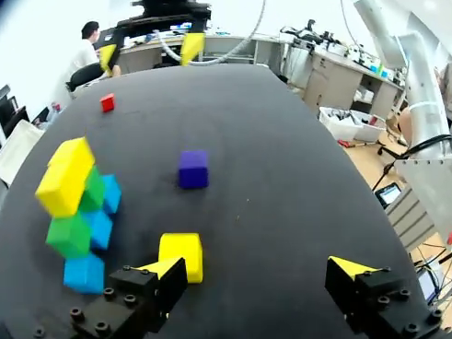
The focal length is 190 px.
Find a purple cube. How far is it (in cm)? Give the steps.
Pixel: (194, 160)
Edges: (193, 150), (193, 188)
Size in the image = 188 - 150 = 38 px
Physical size ≈ 4.2 cm
Distance from the camera = focal length · physical size / size in the image = 190 · 4.2 / 38 = 21.0 cm
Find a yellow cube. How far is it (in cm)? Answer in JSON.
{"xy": [176, 246], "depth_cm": 13.6}
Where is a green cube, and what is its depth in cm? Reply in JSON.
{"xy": [92, 200], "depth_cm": 12.8}
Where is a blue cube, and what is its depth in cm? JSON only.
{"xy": [100, 223], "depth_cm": 13.9}
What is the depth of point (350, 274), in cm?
7.7
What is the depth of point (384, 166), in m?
1.671
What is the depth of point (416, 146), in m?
0.370
